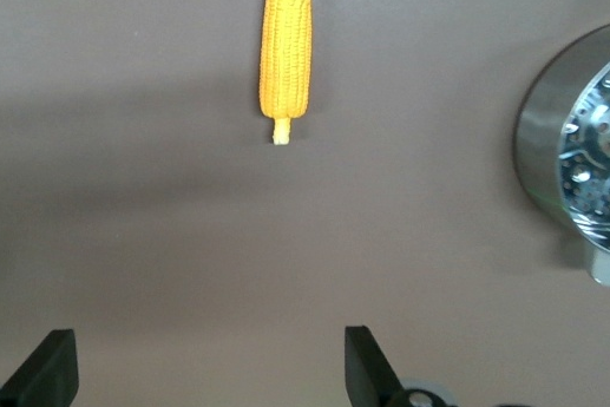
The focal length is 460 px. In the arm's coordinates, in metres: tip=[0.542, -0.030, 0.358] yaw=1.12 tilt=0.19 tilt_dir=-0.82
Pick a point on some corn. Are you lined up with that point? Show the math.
Corn: at (288, 23)
Going straight down, the gripper lands at: (251, 127)
Offset right in the image ≈ 0.039 m
Offset up in the image ≈ 0.111 m
Image right, in the arm's axes = (cos(yaw), sin(yaw)) = (cos(1.12), sin(1.12)) = (0.436, 0.900)
Image up, in the arm's axes = (-sin(yaw), cos(yaw)) = (-0.900, 0.436)
Move = offset right * image right + offset up * image up = 0.039 * (0.436, 0.900) + 0.111 * (-0.900, 0.436) = (-0.083, 0.083) m
Goal = tip + move = (0.542, -0.030) + (-0.083, 0.083) = (0.459, 0.053) m
Distance to move = sqrt((-0.083)^2 + 0.083^2) = 0.117 m
Lined up (within 0.02 m)? 0.117 >= 0.02, so no
